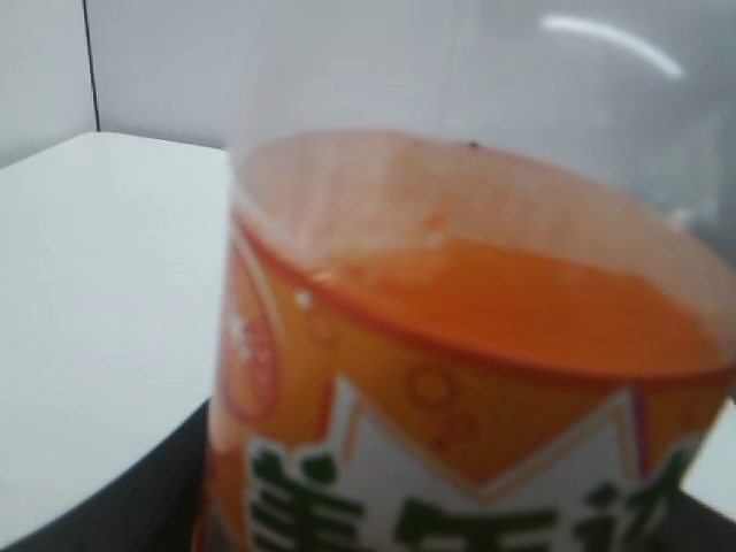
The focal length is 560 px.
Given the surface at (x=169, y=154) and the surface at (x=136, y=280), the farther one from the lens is the surface at (x=169, y=154).
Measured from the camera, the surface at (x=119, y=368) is 310 mm away.
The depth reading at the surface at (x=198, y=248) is 441 mm.
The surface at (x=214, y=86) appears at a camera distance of 638 mm.
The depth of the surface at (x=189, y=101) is 651 mm.
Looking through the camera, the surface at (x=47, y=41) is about 583 mm away.
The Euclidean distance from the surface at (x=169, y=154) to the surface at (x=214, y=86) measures 92 mm.
